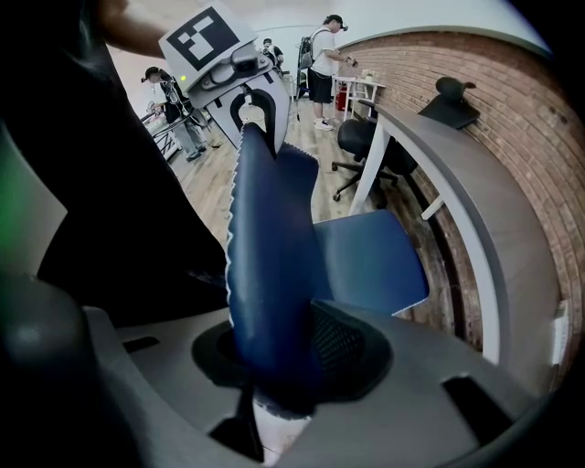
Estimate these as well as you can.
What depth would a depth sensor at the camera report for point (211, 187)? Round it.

Maybe 1.3 m.

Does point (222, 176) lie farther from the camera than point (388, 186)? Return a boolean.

True

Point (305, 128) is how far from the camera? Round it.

That's 1.8 m.

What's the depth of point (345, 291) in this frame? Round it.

Depth: 0.3 m.

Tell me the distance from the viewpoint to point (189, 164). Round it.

1.7 m from the camera.

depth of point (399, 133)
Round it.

0.3 m from the camera.

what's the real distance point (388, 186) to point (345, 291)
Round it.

It's about 1.2 m.

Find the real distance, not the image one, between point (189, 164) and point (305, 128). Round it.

They're about 1.8 m apart.

